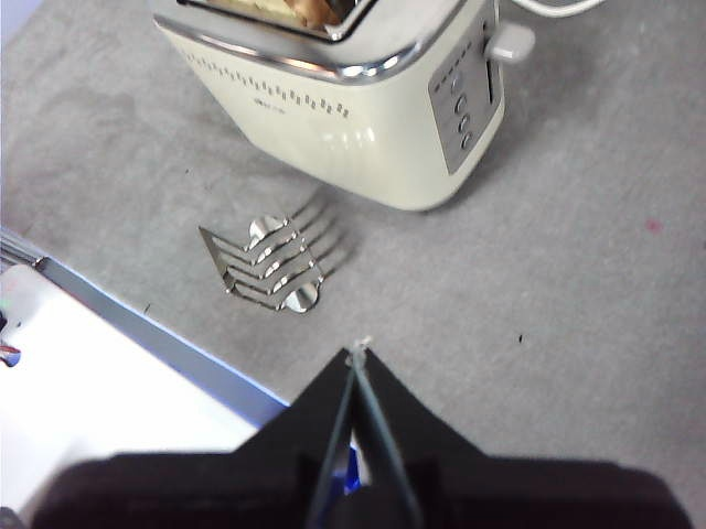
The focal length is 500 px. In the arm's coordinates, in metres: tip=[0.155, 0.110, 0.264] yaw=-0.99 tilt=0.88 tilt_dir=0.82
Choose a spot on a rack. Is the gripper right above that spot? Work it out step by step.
Rack: at (270, 265)
Spot straight below the gripper: (457, 459)
Offset right in the picture ≈ -0.159 m
Offset up in the picture ≈ 0.173 m
Picture right, in the arm's axes = (cos(yaw), sin(yaw)) = (cos(-0.99), sin(-0.99)) = (0.549, -0.836)
Picture up, in the arm's axes = (-sin(yaw), cos(yaw)) = (0.836, 0.549)
Move = offset right × picture right + offset up × picture up = -0.159 × (0.549, -0.836) + 0.173 × (0.836, 0.549) = (0.057, 0.228) m
Goal = tip + move = (0.155, 0.110) + (0.057, 0.228) = (0.212, 0.338) m
Length of the move = √(0.057² + 0.228²) = 0.235 m
Lined up (within 0.02 m)? 0.235 ≥ 0.02, so no
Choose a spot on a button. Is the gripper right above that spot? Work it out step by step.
Button: at (510, 44)
Spot straight below the gripper: (457, 459)
Offset right in the picture ≈ 0.067 m
Offset up in the picture ≈ 0.233 m
Picture right, in the arm's axes = (cos(yaw), sin(yaw)) = (cos(-0.99), sin(-0.99)) = (0.549, -0.836)
Picture up, in the arm's axes = (-sin(yaw), cos(yaw)) = (0.836, 0.549)
Move = offset right × picture right + offset up × picture up = 0.067 × (0.549, -0.836) + 0.233 × (0.836, 0.549) = (0.232, 0.072) m
Goal = tip + move = (0.155, 0.110) + (0.232, 0.072) = (0.387, 0.182) m
Length of the move = √(0.232² + 0.072²) = 0.243 m
Lined up (within 0.02 m)? 0.243 ≥ 0.02, so no
